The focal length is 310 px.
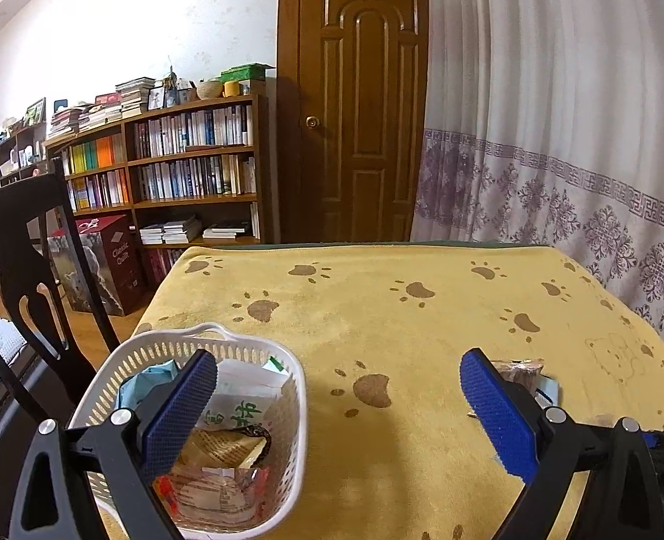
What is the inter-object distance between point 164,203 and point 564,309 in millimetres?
1827

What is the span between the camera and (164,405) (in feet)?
0.238

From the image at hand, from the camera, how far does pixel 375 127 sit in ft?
5.155

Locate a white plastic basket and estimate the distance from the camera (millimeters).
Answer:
(290, 389), 211 millimeters

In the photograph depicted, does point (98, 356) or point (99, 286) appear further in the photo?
point (99, 286)

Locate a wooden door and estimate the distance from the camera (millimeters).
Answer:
(354, 101), 1502 millimeters

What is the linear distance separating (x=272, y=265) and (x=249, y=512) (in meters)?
0.383

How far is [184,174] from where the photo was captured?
151.7cm

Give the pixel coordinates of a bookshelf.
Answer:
[181,165]

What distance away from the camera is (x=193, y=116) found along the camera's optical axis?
1370 millimetres

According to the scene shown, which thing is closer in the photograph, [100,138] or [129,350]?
[129,350]

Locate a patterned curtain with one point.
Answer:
(587, 141)

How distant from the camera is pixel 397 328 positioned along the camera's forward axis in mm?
368

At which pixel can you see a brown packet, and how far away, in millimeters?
(520,374), 255 millimeters

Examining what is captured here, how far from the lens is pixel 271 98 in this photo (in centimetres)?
148.3

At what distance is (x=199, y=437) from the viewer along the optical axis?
0.168 meters

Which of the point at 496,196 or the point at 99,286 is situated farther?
the point at 99,286

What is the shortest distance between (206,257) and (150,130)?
145.2 cm

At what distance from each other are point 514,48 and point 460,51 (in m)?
0.364

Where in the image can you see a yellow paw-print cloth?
(414, 319)

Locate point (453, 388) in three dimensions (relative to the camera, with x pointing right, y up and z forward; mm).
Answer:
(126, -123, 282)

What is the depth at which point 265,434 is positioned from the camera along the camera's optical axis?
18.3 cm

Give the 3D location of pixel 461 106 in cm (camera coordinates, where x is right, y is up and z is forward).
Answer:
(58.7, 74.6, 115.9)
